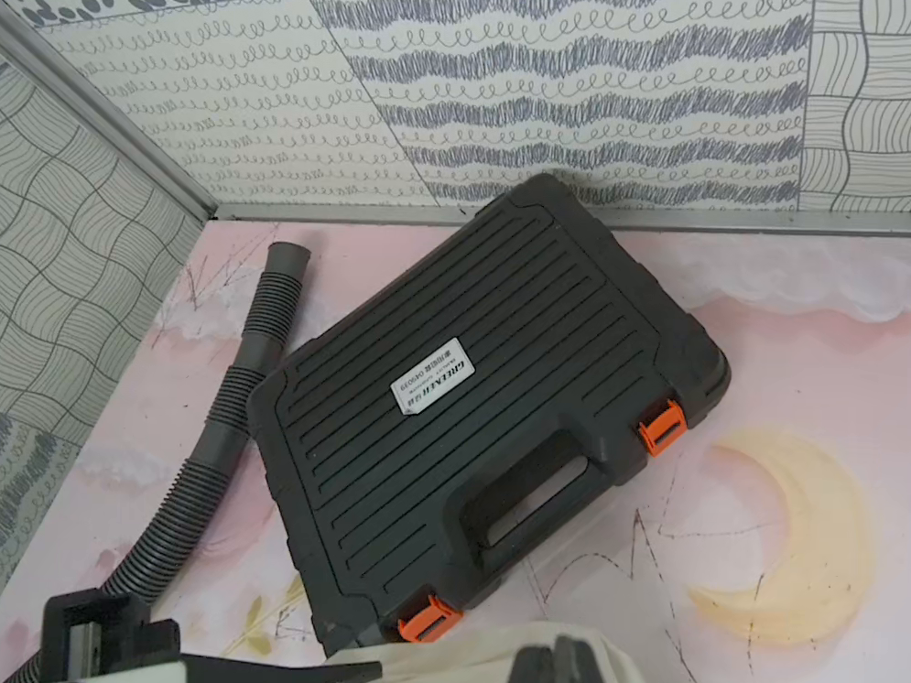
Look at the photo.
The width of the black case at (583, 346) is 35.9 cm.
